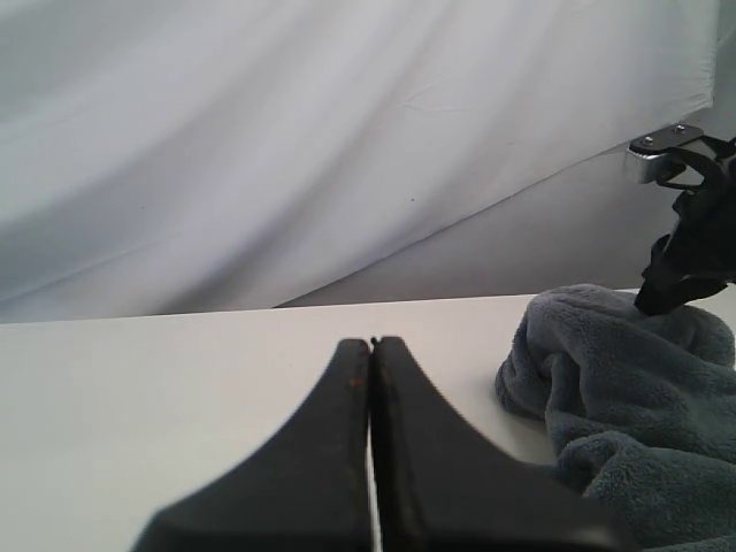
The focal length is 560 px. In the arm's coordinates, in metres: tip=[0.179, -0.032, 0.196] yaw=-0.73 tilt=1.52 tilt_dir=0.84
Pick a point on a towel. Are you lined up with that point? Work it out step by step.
Towel: at (631, 390)
Where the gripper would land if lowered vertically: below the image
Offset right in the image: about 0.140 m
Offset up in the image: about 0.155 m
Image right, in the arm's axes = (cos(yaw), sin(yaw)) = (cos(-0.73), sin(-0.73)) = (0.745, -0.667)
Image up, in the arm's axes = (-sin(yaw), cos(yaw)) = (0.667, 0.745)
Move = offset right * image right + offset up * image up = 0.140 * (0.745, -0.667) + 0.155 * (0.667, 0.745) = (0.208, 0.022) m
Target = tip + move = (0.179, -0.032) + (0.208, 0.022) = (0.387, -0.010) m
Distance to move = sqrt(0.208^2 + 0.022^2) = 0.209 m
Lined up (within 0.02 m)? 0.209 >= 0.02, so no
